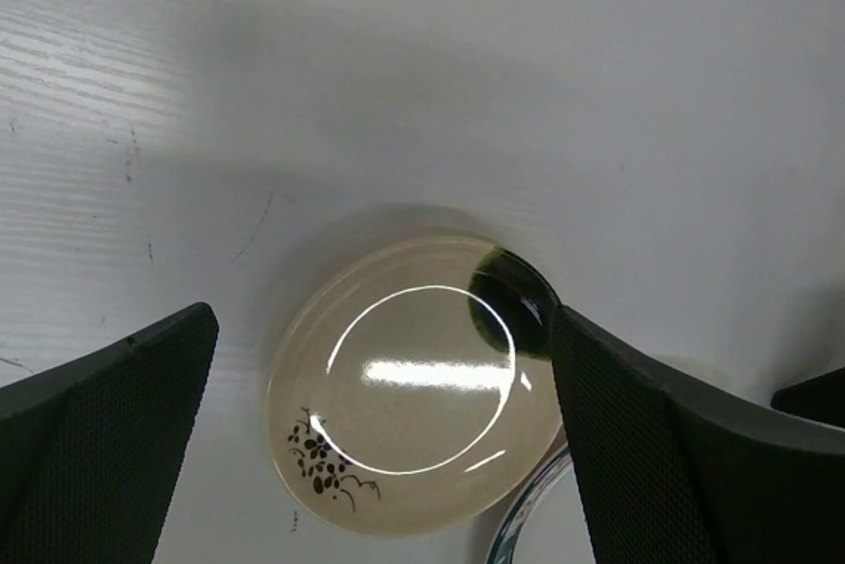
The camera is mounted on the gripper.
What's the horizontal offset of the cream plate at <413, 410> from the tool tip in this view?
11 mm to the right
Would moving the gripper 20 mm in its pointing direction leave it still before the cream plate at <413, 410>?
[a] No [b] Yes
[b]
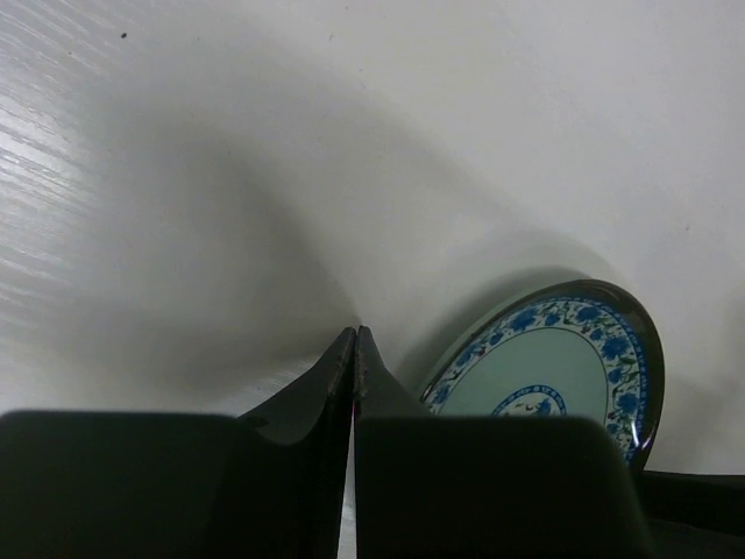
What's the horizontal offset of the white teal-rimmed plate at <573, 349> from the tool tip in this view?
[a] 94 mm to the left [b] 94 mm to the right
[b]
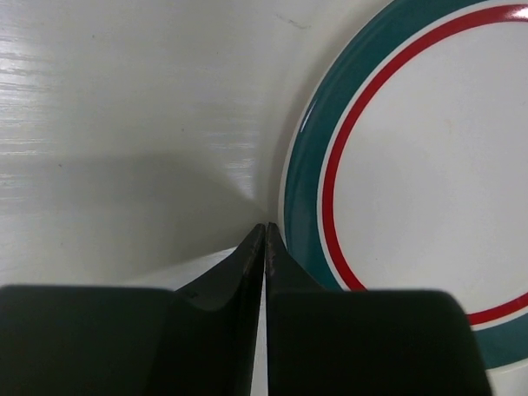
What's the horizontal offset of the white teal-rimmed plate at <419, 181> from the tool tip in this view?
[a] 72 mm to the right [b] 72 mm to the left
[a]
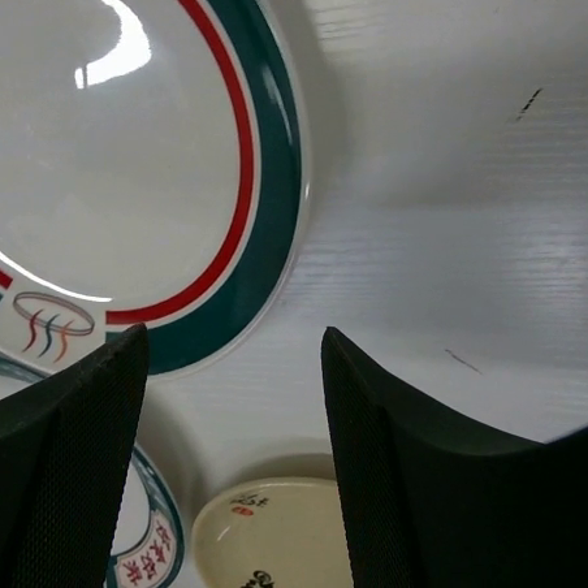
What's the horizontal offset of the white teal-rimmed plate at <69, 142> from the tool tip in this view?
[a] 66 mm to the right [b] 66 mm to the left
[b]
